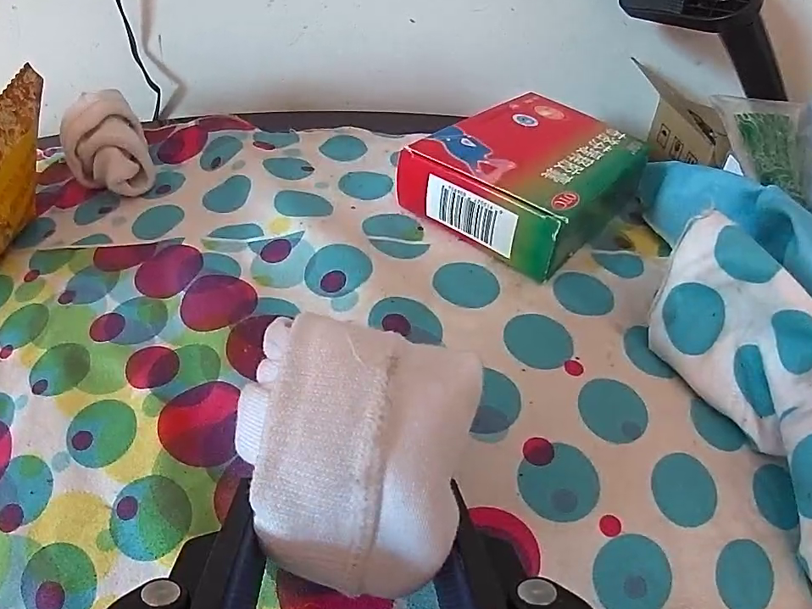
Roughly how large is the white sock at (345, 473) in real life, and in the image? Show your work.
Actual size ≈ 5.1 cm
Endpoints: (326, 584), (372, 329)
Size in the image = sqrt((372 - 326)^2 + (584 - 329)^2) = 259 px
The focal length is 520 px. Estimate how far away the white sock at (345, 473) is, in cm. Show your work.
Depth = focal length * actual size / size in the image = 520 * 5.1 / 259 = 10.2 cm
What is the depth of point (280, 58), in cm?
26.7
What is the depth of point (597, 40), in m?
0.24
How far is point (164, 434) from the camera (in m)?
0.15
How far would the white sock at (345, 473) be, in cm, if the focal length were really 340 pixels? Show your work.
Depth = focal length * actual size / size in the image = 340 * 5.1 / 259 = 6.7 cm
